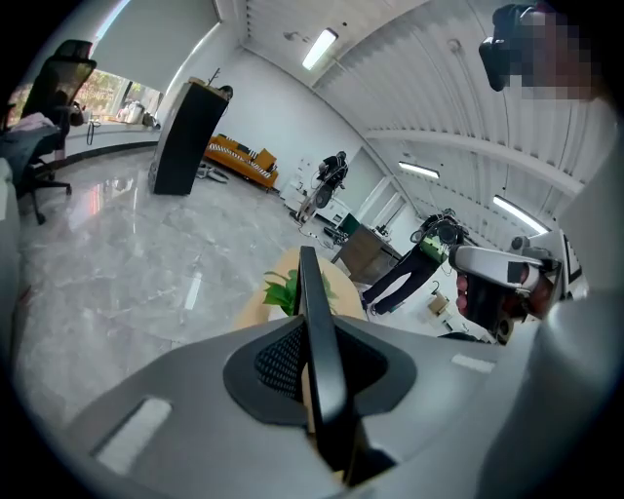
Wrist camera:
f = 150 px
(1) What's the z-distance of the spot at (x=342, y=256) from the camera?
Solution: Somewhere near 2.02 meters.
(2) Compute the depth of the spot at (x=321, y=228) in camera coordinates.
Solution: It's about 3.54 meters away.
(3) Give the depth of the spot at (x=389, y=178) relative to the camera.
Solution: Approximately 4.62 meters.
